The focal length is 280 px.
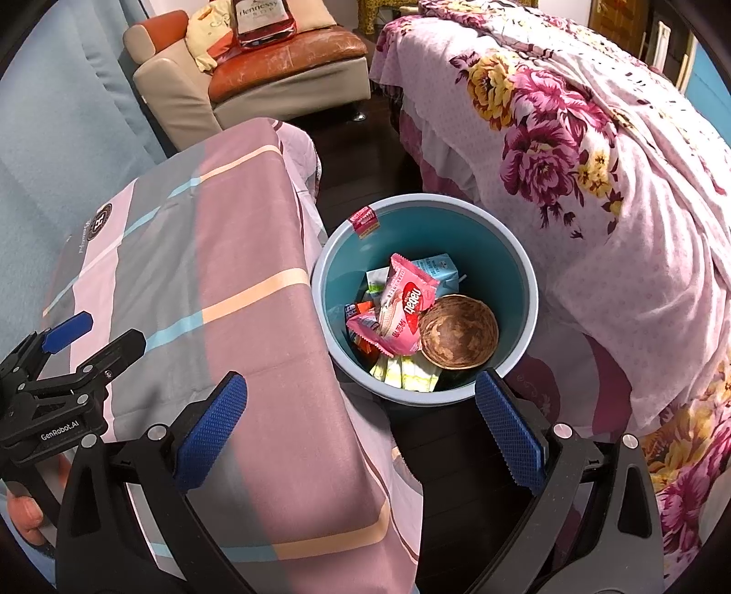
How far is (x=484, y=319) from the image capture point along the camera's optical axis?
1.114ft

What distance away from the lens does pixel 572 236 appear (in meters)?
0.239

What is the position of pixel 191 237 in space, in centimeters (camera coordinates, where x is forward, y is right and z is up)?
(27.0, -19.0, 6.5)

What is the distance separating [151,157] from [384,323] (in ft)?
3.729

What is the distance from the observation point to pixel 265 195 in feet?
0.916

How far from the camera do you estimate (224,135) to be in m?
0.365

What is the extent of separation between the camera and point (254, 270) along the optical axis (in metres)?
0.240

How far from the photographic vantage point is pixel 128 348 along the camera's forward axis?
125mm

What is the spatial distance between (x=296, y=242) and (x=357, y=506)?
0.747 feet

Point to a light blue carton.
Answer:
[438, 270]

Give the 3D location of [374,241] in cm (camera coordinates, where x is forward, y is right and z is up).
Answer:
(35.9, 1.8, 6.9)

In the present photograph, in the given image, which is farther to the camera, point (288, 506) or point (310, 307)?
point (310, 307)

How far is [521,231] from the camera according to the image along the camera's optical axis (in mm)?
330

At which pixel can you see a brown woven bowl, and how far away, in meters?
(458, 331), 0.355 meters

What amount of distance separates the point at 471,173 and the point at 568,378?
0.365m

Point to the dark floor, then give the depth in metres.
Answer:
(456, 457), 0.561 metres

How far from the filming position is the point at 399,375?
1.039 ft

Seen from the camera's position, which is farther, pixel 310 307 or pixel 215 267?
pixel 215 267

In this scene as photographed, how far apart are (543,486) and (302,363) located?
17.9 cm
